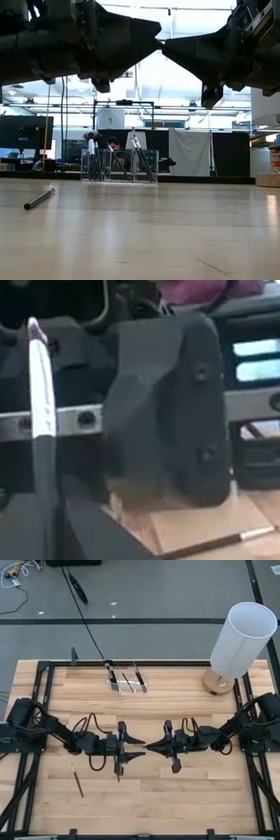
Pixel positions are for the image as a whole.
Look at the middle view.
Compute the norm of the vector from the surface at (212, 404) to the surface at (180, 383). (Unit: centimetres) It's about 1.2 cm.
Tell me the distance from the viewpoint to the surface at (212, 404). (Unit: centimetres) It's roughly 18.1 cm from the lens.
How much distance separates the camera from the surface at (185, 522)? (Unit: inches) Around 20.4 in.
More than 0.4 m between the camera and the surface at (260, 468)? Yep.
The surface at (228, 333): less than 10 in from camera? Yep.
